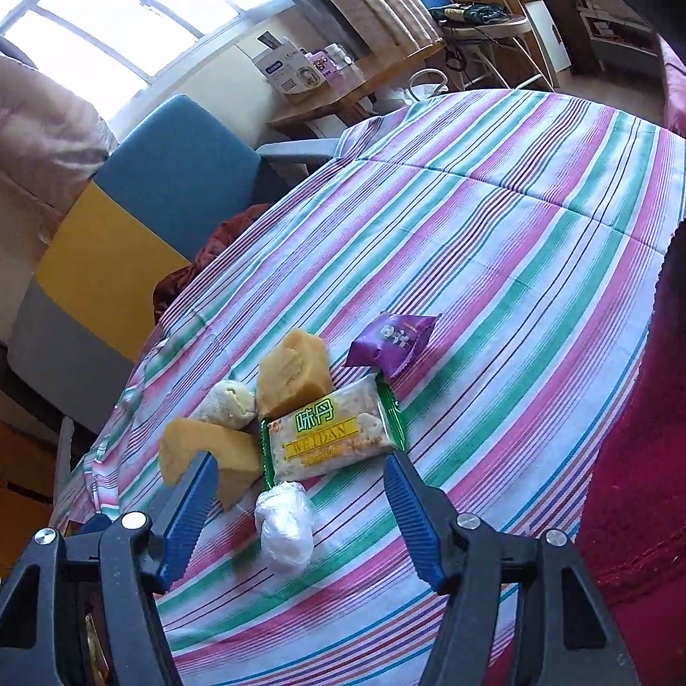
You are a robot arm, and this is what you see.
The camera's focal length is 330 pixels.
gripper opening for the purple packet located at 390,341: 2 in
depth of the purple packet located at 390,341: 8 in
camera range to the striped bedcover located at 522,218: 8 in
est. distance the purple packet located at 390,341 to the striped bedcover located at 522,218: 7 in
